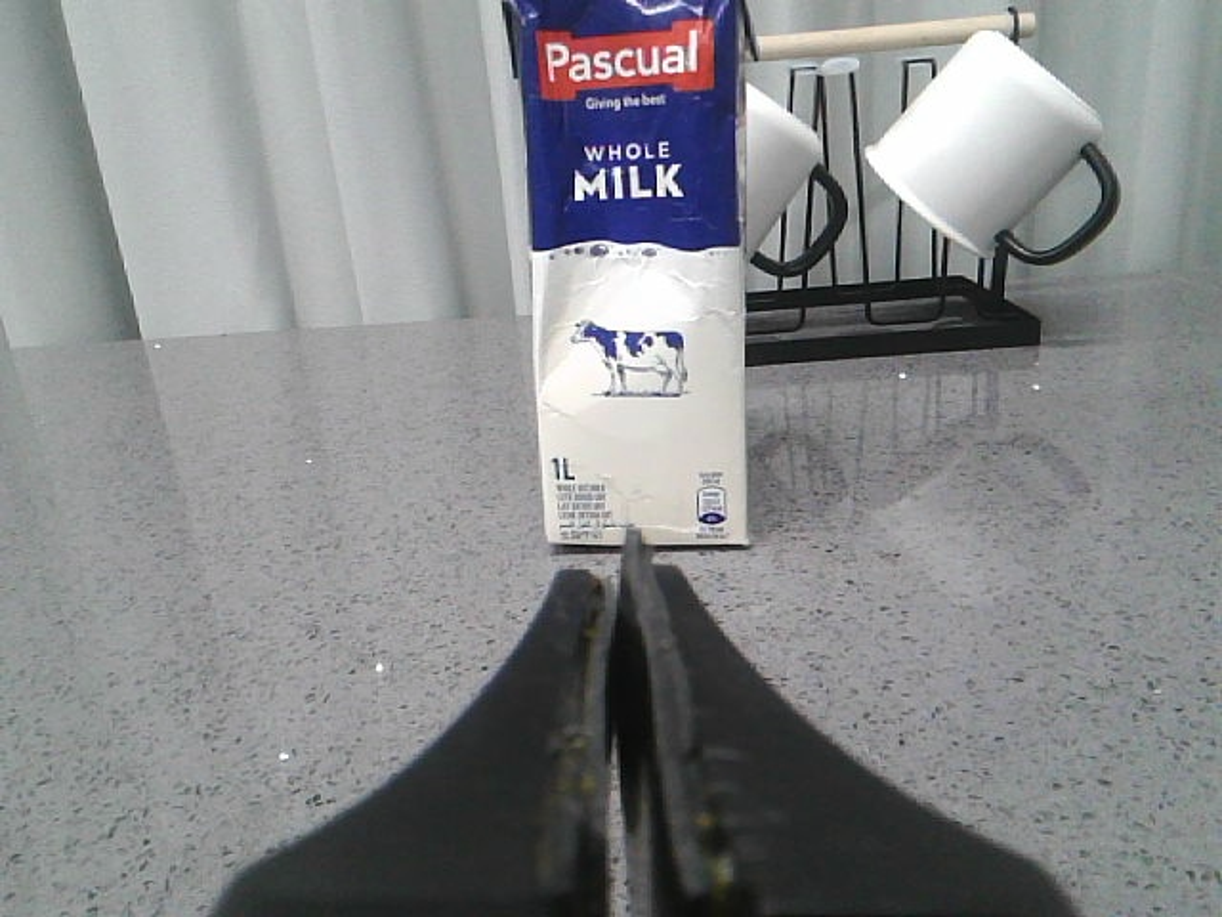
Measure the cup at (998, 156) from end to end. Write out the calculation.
Actual size ≈ 11.8 cm
Endpoints: (925, 88), (1089, 240)
Apparent size = √((1089 − 925)² + (240 − 88)²) = 224 px
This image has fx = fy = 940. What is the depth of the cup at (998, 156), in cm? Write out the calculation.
Depth = focal length × actual size / apparent size = 940 × 11.8 / 224 = 49.5 cm
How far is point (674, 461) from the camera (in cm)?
33.2
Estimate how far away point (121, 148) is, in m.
0.677
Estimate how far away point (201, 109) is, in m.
0.668
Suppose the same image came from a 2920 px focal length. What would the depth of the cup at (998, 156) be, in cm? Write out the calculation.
Depth = focal length × actual size / apparent size = 2920 × 11.8 / 224 = 153.8 cm
